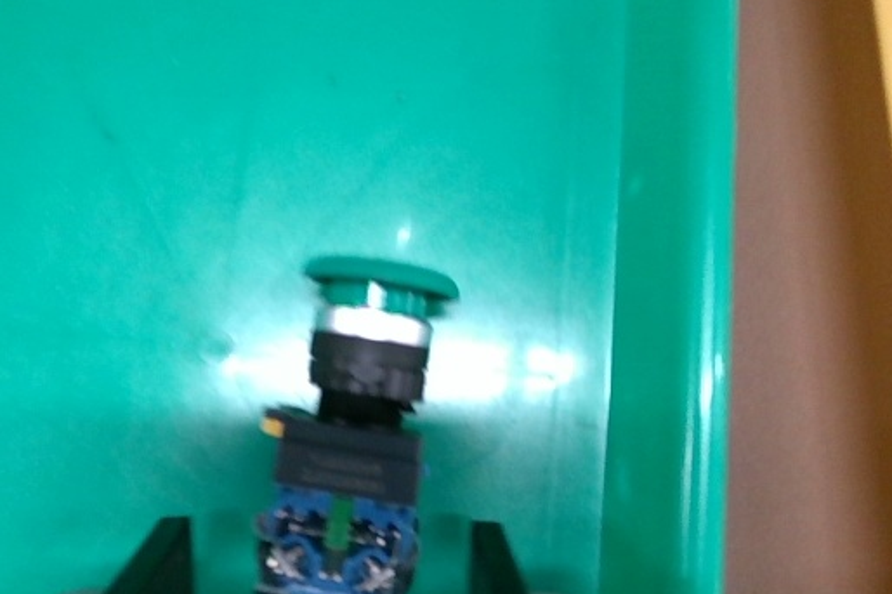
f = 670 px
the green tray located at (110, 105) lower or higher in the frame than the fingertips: higher
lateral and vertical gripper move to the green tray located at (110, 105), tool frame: left 6.7cm, up 11.5cm
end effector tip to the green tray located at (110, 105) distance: 14.0cm
